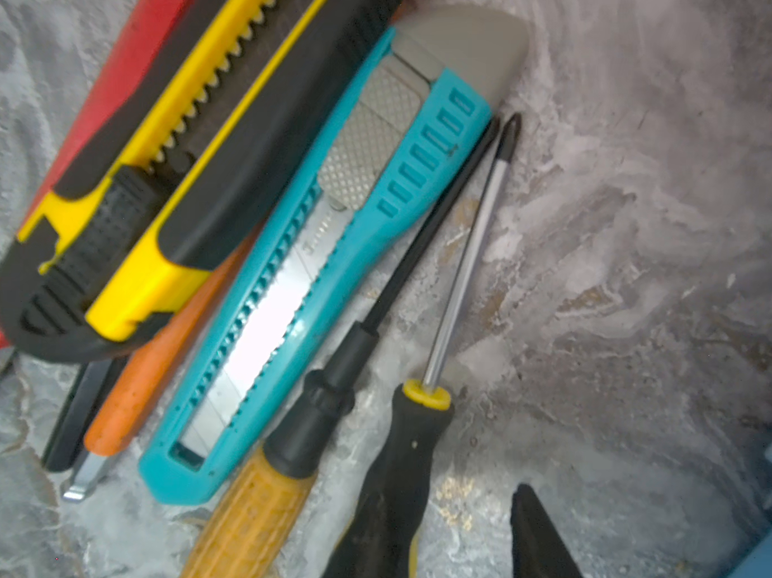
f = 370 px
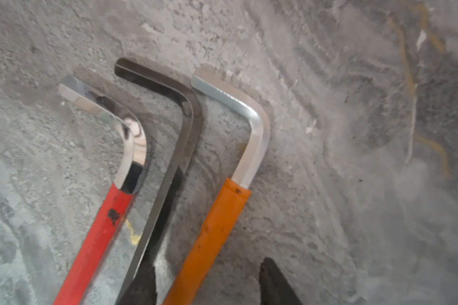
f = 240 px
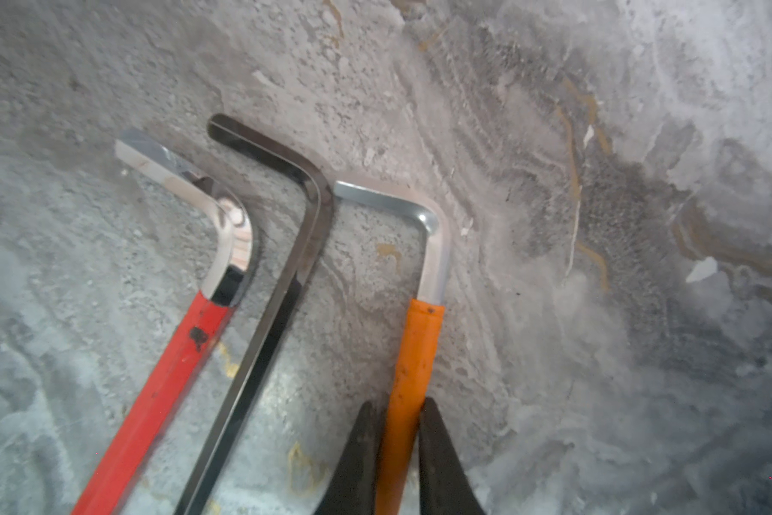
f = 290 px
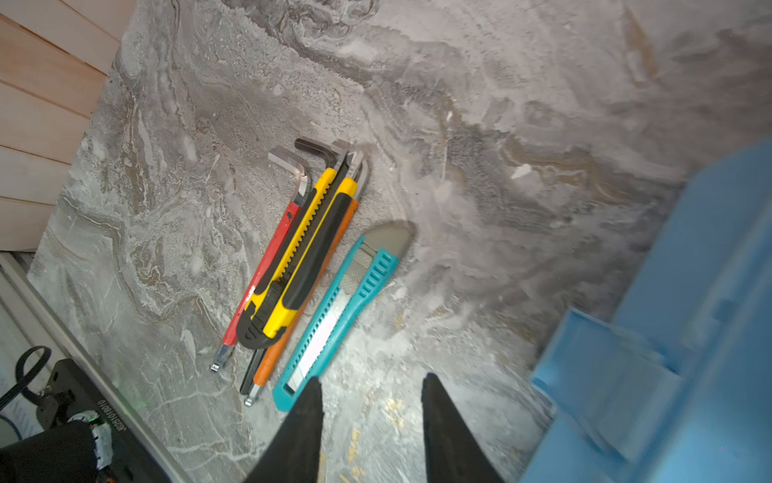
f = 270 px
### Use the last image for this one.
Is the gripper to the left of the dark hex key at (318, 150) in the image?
No

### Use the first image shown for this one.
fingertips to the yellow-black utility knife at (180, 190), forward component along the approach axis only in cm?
2.4

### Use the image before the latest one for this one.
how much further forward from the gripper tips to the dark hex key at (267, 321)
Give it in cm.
1.4

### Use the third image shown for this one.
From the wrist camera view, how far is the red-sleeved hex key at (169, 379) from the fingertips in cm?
6.8

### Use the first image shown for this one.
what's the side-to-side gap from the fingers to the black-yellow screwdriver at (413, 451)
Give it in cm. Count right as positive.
-0.7

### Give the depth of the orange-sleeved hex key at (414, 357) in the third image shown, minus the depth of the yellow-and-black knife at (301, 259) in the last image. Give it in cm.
-10.8

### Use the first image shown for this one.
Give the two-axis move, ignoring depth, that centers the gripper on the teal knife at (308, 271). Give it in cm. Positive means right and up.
-3.7, 4.5

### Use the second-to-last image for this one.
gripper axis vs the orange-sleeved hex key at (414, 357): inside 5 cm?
Yes

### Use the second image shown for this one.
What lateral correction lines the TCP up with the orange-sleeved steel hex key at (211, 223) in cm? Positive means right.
0.4

